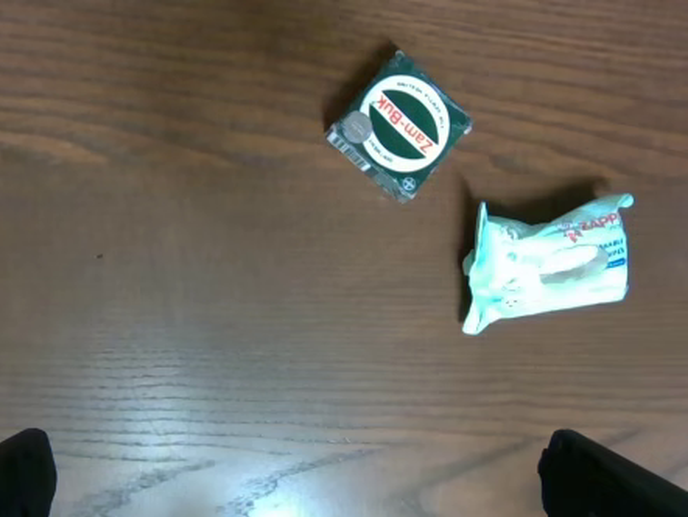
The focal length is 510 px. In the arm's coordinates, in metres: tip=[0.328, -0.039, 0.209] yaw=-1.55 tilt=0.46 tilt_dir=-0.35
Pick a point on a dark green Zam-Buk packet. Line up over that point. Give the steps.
Dark green Zam-Buk packet: at (399, 125)
Where the gripper would land: (228, 326)
Gap right in the picture: about 0.098 m
Gap up in the picture: about 0.121 m
Picture right, in the arm's axes = (cos(yaw), sin(yaw)) = (cos(-1.55), sin(-1.55)) = (0.021, -1.000)
Picture up, in the arm's axes = (-sin(yaw), cos(yaw)) = (1.000, 0.021)
Move = gap right * picture right + gap up * picture up = 0.098 * (0.021, -1.000) + 0.121 * (1.000, 0.021) = (0.123, -0.095) m
Target = tip + move = (0.328, -0.039) + (0.123, -0.095) = (0.451, -0.134) m
Length of the move = sqrt(0.123^2 + (-0.095)^2) = 0.155 m
Lined up before moving (within 0.02 m)? 0.155 >= 0.02, so no
